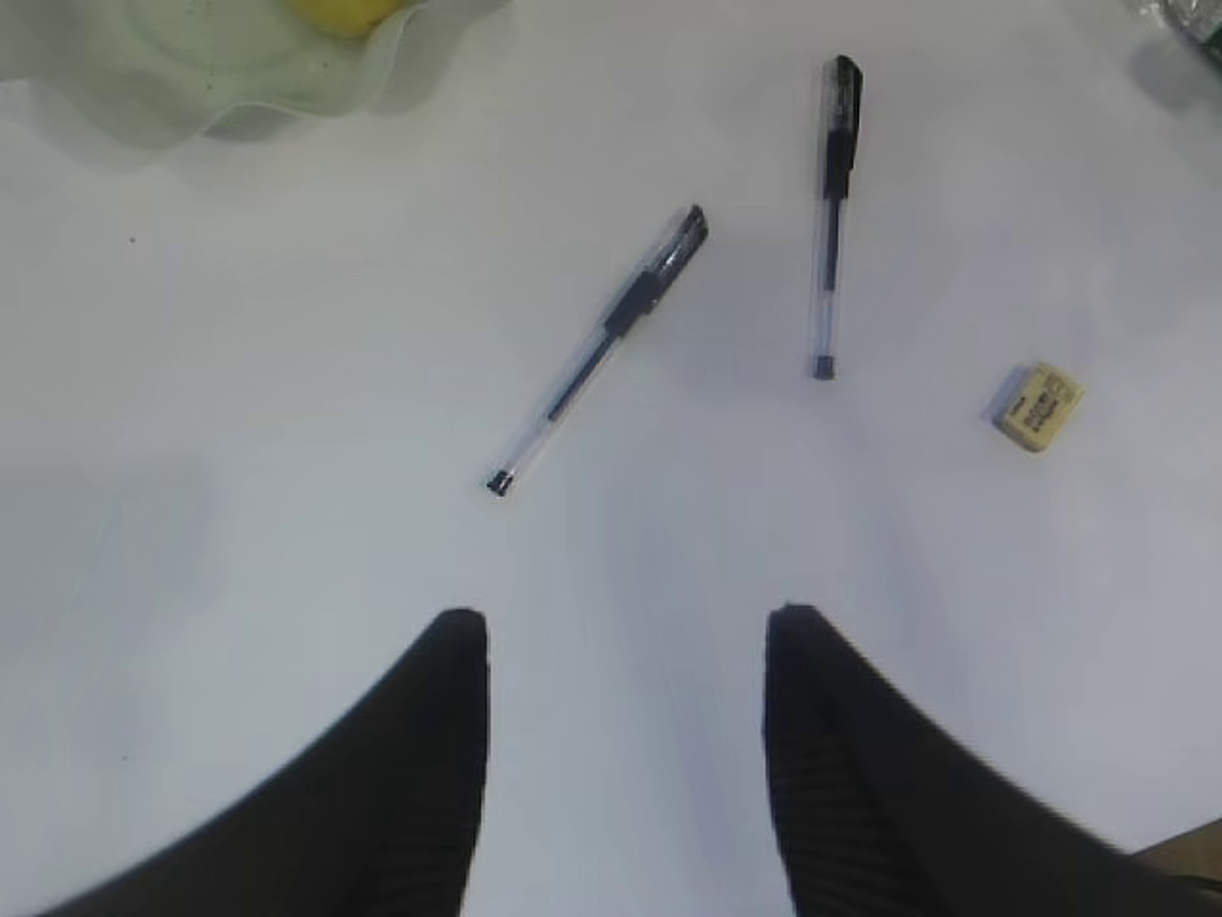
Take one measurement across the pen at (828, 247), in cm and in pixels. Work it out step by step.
Actual span ≈ 14.9 cm
Edge pixels: (818, 377), (845, 57)
Span in the image = √((845 − 818)² + (377 − 57)²) = 321 px
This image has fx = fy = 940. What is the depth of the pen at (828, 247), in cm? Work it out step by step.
Depth = focal length × actual span / span in the image = 940 × 14.9 / 321 = 43.6 cm
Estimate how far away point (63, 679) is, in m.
0.347
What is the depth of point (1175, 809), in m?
0.378
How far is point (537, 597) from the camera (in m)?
0.370
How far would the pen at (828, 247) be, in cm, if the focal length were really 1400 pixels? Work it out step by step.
Depth = focal length × actual span / span in the image = 1400 × 14.9 / 321 = 65.0 cm
